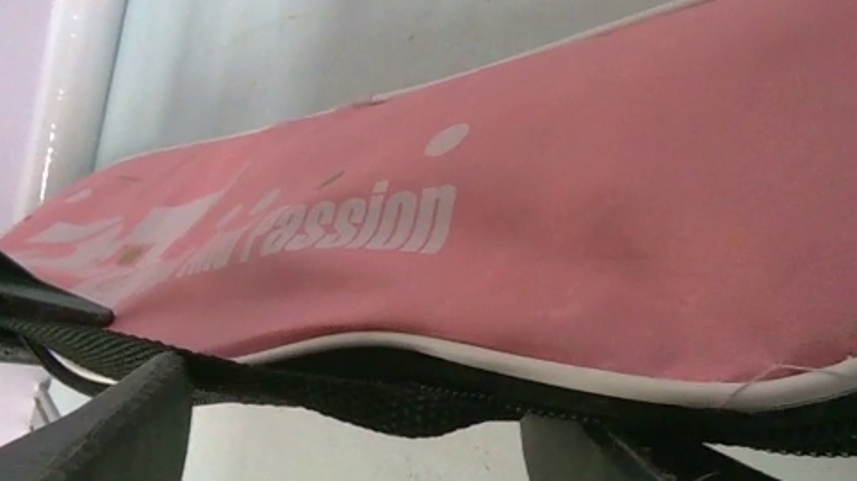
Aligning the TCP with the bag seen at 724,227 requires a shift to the right.
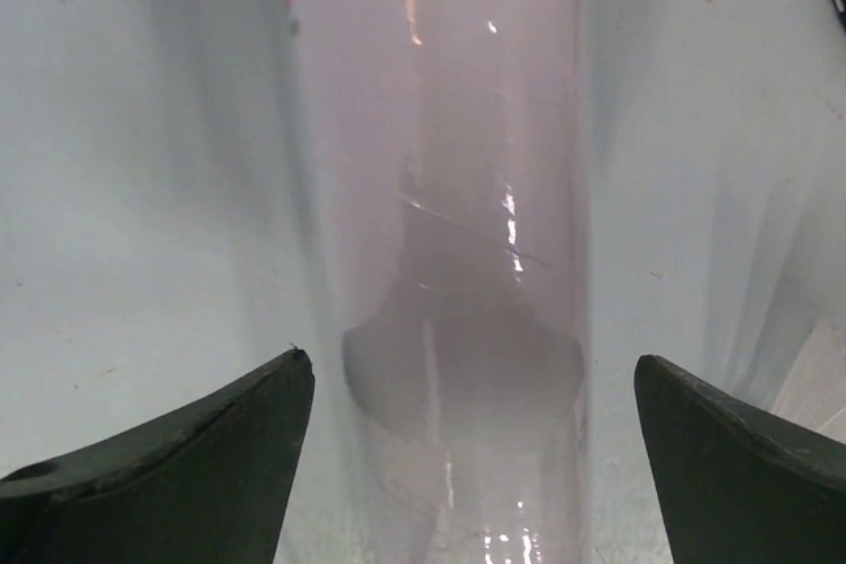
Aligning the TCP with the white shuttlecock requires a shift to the right.
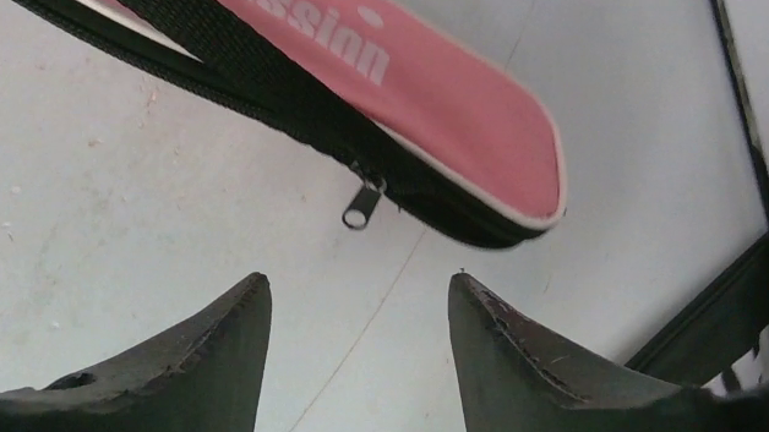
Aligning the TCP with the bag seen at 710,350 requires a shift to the right.
